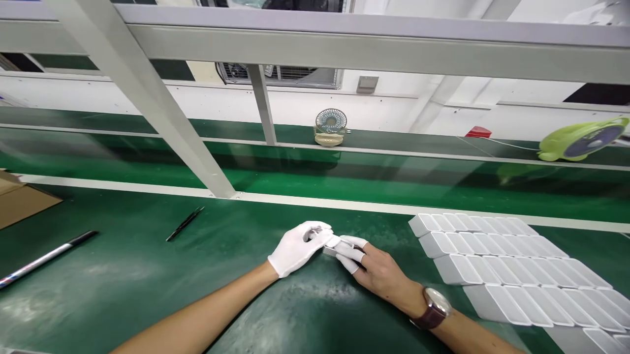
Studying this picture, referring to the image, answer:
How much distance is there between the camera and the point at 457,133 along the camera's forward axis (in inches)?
77.88

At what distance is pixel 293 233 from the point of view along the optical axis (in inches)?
11.96

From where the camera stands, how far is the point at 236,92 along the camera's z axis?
78.43 inches

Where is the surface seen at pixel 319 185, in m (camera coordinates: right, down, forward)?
(0.007, 0.032, 0.557)

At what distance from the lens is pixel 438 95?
5.287 ft

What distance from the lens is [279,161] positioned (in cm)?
92.4

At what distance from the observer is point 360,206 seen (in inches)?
18.92

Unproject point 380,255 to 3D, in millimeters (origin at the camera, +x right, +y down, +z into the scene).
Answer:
(112, 183, 274)

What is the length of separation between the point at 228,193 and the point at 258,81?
52.5cm

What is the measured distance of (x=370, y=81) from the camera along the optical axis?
5.513 feet

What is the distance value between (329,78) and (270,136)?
1.65m

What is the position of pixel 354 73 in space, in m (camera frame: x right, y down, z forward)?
(0.395, -1.474, 1.639)

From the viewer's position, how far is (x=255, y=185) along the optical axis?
0.54 metres

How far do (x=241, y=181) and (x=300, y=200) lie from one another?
0.23 meters

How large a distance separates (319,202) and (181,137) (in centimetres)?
39.2

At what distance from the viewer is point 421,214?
1.284 feet

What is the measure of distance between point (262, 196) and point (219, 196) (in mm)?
124
